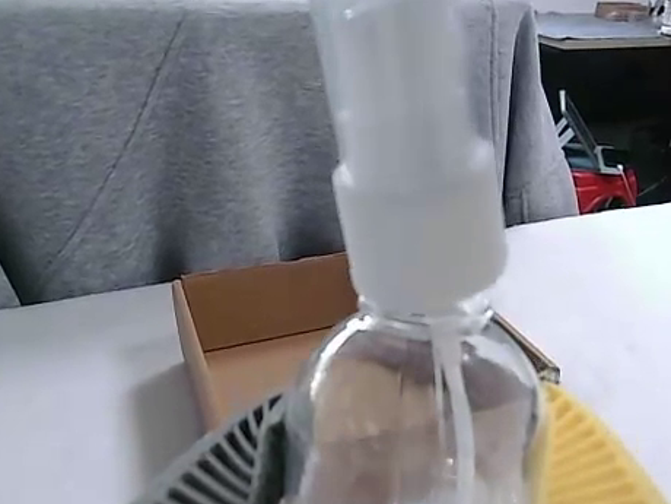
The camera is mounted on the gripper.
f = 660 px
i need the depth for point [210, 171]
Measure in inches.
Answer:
20.2 in
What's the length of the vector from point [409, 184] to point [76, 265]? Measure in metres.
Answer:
0.474 m
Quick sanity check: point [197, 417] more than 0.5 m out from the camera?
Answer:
no
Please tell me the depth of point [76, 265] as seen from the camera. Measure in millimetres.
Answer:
521 mm
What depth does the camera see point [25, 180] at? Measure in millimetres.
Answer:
488 mm
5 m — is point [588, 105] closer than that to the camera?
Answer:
yes
